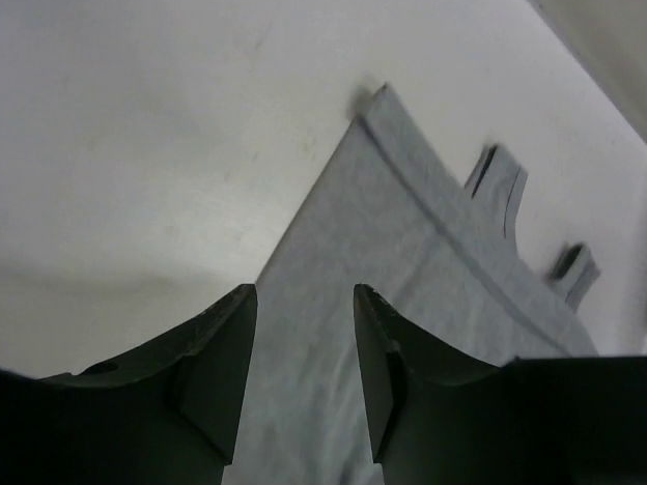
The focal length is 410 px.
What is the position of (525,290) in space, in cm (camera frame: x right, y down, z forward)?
(17.9, 4.3, 35.9)

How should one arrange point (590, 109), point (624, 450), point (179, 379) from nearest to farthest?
point (624, 450), point (179, 379), point (590, 109)

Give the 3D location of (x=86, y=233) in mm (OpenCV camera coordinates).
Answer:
(-104, -4, 174)

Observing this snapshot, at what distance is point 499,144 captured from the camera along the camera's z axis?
32.9cm

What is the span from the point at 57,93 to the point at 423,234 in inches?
8.87

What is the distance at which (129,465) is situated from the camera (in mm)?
59

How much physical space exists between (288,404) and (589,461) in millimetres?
221

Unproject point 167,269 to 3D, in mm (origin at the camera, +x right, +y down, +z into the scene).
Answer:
(-75, 13, 193)

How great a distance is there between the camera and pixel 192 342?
8.9 cm

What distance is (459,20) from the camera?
0.982 ft

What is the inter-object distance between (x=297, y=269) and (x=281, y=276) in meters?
0.010

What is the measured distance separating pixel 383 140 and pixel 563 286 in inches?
10.12

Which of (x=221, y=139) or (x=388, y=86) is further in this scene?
(x=388, y=86)

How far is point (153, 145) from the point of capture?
0.618 feet

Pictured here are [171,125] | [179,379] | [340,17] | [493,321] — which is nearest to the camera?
[179,379]

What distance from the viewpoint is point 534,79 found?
35.4cm

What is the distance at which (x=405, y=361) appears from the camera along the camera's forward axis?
7.7 cm

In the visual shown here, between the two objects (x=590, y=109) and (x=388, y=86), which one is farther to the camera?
(x=590, y=109)

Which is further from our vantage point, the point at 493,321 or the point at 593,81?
the point at 593,81

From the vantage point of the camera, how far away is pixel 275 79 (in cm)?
22.1

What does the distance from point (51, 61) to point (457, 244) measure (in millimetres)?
269

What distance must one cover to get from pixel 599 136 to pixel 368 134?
0.310m

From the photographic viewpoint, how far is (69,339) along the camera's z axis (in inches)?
6.77
